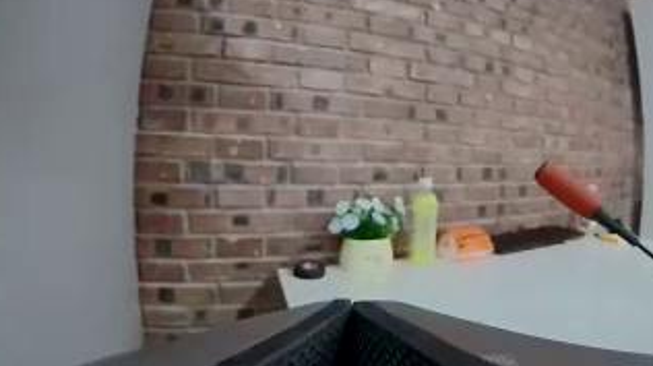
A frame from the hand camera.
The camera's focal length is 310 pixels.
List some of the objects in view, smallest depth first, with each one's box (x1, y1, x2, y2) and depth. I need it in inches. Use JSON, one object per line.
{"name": "orange object", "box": [535, 163, 601, 219], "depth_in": 8.6}
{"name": "potted white flower plant", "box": [329, 196, 407, 275], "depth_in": 27.4}
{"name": "yellow-green bottle", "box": [409, 178, 438, 267], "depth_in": 29.8}
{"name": "orange object", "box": [436, 225, 494, 261], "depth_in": 31.2}

